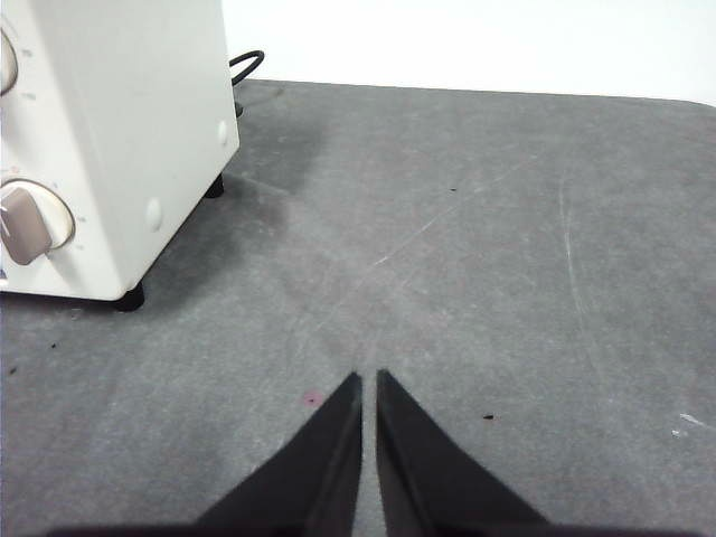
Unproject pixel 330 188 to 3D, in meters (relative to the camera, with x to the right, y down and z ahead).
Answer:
(-0.032, -0.069, 0.443)

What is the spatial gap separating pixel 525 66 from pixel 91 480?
0.625m

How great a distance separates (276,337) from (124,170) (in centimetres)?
11.9

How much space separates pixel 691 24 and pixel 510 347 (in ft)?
1.750

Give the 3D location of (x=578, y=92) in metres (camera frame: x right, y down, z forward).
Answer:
(0.270, -0.223, 0.646)

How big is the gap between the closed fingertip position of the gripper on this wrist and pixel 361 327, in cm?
17.8

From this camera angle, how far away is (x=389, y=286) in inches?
13.11

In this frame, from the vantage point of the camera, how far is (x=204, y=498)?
213 mm

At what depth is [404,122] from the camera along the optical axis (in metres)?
0.578

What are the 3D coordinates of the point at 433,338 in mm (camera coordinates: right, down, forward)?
(39, 42, 296)

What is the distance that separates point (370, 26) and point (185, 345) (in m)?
0.494

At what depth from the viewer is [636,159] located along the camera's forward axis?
1.681 feet

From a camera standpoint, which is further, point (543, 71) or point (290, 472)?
point (543, 71)

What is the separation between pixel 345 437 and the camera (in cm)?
8.8

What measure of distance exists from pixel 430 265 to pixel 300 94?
0.393 m

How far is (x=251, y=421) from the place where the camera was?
0.803 feet

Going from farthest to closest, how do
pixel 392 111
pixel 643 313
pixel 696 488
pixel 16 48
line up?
pixel 392 111
pixel 643 313
pixel 696 488
pixel 16 48

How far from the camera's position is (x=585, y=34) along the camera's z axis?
0.606 metres

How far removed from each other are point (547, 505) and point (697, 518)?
2.47 inches

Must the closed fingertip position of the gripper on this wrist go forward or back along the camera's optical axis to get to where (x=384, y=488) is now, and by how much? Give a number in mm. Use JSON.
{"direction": "back", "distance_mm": 18}

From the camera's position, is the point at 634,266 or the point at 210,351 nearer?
the point at 210,351

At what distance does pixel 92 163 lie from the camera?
0.229 m

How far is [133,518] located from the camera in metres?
0.205

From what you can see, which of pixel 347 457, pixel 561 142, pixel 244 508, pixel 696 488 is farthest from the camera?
pixel 561 142

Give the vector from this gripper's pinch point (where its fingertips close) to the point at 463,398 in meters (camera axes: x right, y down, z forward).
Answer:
(0.049, 0.038, 0.137)

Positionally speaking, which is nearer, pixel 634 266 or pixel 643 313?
pixel 643 313

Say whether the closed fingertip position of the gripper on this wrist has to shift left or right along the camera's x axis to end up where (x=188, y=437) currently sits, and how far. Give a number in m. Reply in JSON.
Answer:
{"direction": "left", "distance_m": 0.084}
